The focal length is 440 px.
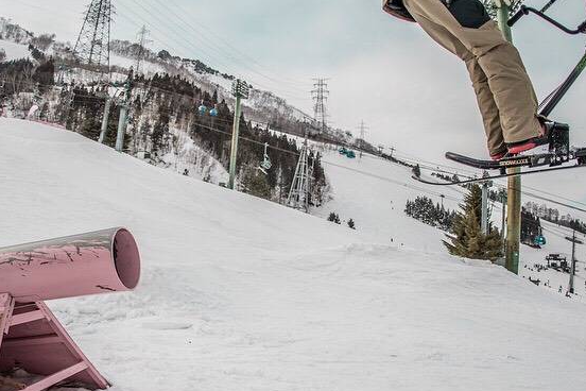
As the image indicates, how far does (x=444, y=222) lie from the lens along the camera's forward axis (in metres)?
83.6

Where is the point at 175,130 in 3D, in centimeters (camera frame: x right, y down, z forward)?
(-1936, -1058, 6899)

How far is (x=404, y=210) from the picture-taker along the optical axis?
264ft

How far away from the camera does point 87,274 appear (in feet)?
6.34

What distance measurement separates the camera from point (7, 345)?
107 inches

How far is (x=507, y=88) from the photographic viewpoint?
106 inches

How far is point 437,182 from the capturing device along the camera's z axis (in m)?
4.29

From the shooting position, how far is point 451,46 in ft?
9.38

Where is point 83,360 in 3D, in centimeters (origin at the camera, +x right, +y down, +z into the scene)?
(-140, 108, 276)

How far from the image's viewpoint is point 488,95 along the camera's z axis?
120 inches

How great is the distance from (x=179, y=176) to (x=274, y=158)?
52.7 metres

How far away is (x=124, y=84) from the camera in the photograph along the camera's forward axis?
1093 inches

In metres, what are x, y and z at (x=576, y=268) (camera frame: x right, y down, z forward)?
(43.35, 11.27, 76.98)
